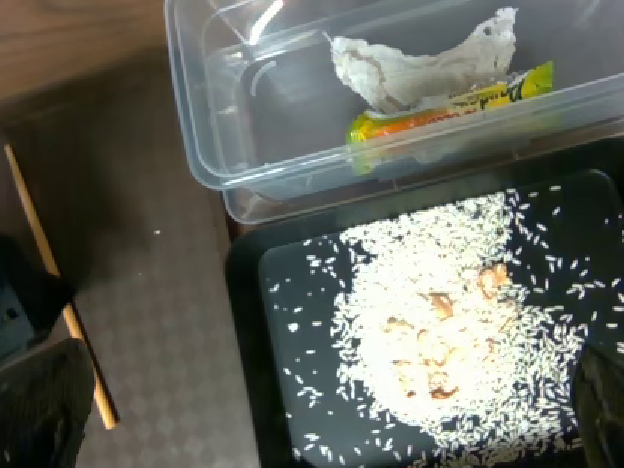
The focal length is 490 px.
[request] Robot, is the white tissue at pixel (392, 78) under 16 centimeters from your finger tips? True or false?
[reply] False
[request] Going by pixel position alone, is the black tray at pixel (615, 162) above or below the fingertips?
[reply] Above
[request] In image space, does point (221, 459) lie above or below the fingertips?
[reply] Below
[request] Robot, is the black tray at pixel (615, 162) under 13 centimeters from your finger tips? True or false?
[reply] False
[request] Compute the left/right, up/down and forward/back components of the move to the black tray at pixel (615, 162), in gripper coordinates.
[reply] 18.5 centimeters to the right, 3.2 centimeters down, 22.3 centimeters forward
